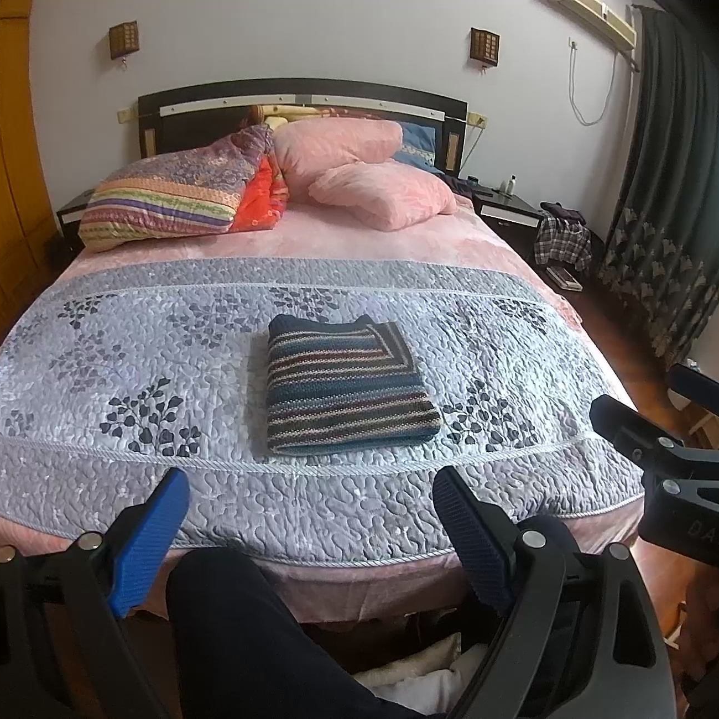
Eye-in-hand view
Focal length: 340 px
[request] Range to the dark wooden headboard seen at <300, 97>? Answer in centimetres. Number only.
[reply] 140.6
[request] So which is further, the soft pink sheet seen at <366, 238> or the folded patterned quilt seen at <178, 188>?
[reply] soft pink sheet
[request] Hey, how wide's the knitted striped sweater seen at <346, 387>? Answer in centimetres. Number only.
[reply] 25.4
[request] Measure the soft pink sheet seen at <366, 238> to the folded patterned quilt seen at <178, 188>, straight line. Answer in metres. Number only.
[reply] 0.623
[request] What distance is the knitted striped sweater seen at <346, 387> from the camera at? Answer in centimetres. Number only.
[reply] 52.2
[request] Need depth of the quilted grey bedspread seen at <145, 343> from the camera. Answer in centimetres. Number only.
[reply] 64.6
